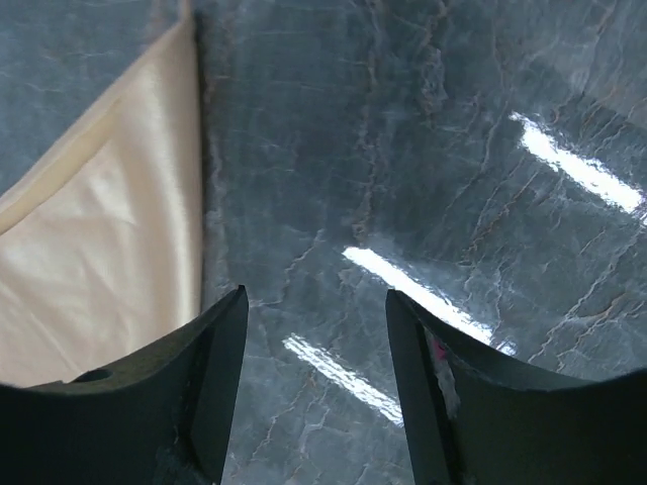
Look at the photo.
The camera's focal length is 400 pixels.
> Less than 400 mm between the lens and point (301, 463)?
Yes.
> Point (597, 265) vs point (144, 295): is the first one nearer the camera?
Yes.
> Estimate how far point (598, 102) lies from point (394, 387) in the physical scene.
Somewhere around 145 mm.
